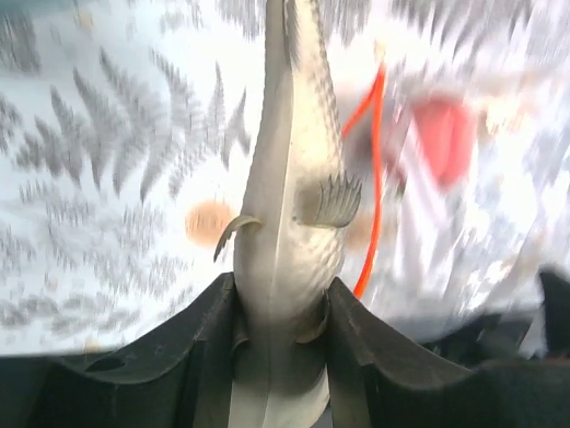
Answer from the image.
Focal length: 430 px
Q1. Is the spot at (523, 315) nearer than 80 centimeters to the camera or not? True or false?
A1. True.

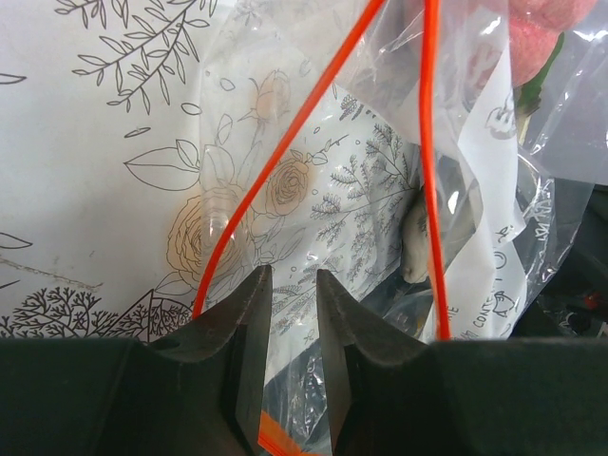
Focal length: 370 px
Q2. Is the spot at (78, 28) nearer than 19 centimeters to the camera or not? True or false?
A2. True.

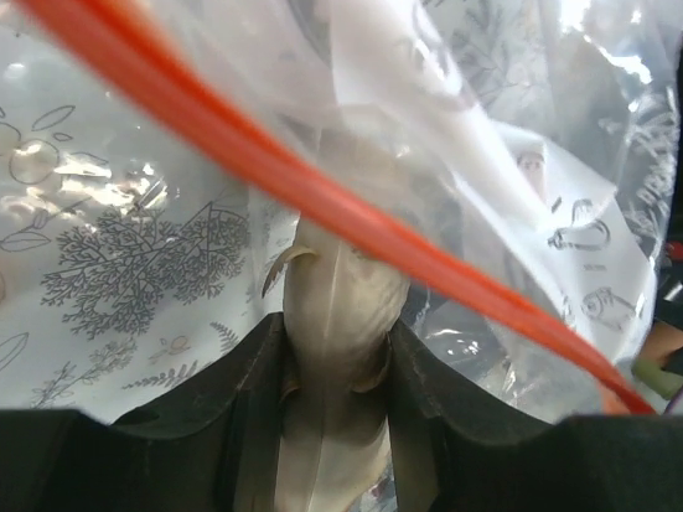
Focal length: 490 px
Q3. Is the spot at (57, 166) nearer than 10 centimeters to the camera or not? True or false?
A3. False.

